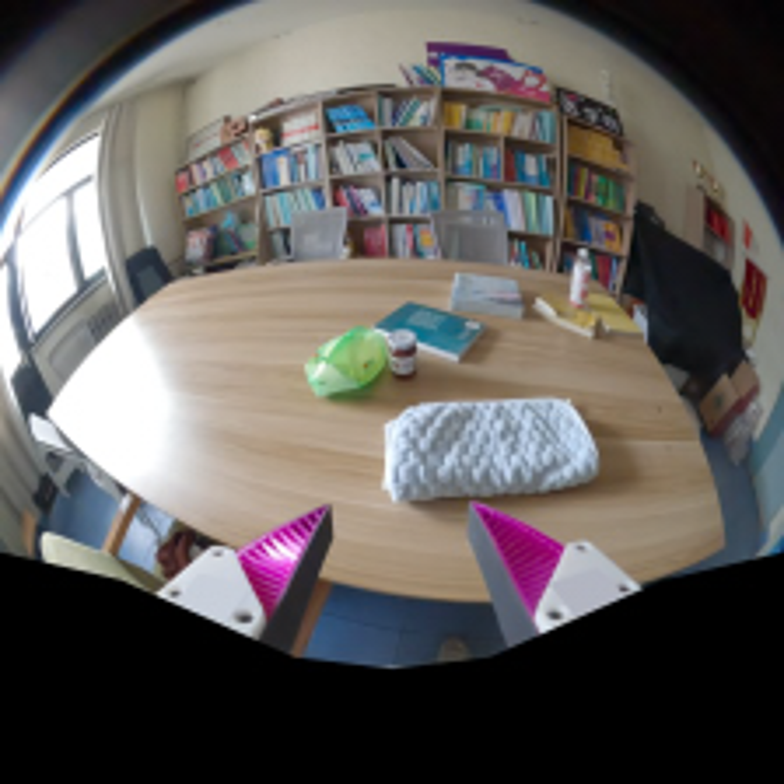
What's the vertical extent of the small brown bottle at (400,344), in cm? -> I'd say 9.2 cm.
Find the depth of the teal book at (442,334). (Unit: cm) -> Its depth is about 73.2 cm.
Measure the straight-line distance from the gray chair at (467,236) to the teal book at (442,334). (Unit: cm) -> Roughly 107.7 cm in a straight line.
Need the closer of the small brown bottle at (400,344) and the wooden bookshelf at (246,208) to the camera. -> The small brown bottle is the nearer one.
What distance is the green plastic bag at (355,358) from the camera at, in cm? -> About 62.3 cm.
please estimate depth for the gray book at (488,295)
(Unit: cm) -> It's 83.9 cm away.
